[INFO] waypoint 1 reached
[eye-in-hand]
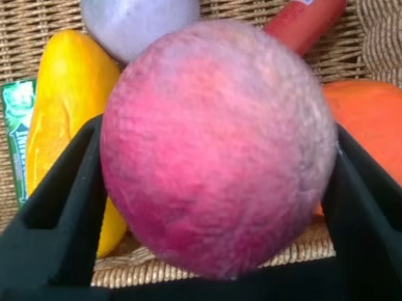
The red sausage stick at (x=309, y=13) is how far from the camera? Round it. The image puts the red sausage stick at (x=309, y=13) at a depth of 8 inches.
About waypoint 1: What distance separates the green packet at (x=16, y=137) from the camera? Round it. From where the picture was taken, the green packet at (x=16, y=137) is about 8 inches away.
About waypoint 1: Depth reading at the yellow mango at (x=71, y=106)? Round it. The estimated depth of the yellow mango at (x=71, y=106) from the camera is 6 inches.
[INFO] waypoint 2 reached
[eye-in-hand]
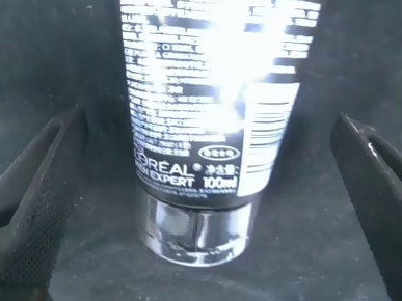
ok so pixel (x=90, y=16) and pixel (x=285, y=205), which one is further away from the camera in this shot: Comparing how far pixel (x=90, y=16) and pixel (x=285, y=205) are from the camera, the farther is pixel (x=285, y=205).
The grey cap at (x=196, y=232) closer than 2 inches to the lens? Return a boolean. false
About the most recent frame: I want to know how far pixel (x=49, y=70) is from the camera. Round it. From the lens, pixel (x=49, y=70) is about 5 inches away.
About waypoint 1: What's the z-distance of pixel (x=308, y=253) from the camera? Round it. The camera depth at pixel (x=308, y=253) is 6 inches.
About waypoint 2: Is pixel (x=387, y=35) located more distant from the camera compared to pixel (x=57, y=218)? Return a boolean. true
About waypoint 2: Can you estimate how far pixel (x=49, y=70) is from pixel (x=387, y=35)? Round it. Taking depth into account, pixel (x=387, y=35) and pixel (x=49, y=70) are 5 inches apart.
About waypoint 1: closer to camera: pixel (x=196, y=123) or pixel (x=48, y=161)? In the depth comparison of pixel (x=196, y=123) and pixel (x=48, y=161), the closer one is pixel (x=196, y=123).
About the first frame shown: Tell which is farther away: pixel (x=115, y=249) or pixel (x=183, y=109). Comparing how far pixel (x=115, y=249) and pixel (x=183, y=109) are from the camera, the farther is pixel (x=115, y=249).
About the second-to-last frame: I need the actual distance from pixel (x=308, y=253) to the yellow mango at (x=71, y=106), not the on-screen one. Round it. The direct distance between pixel (x=308, y=253) and the yellow mango at (x=71, y=106) works out to 5 inches.
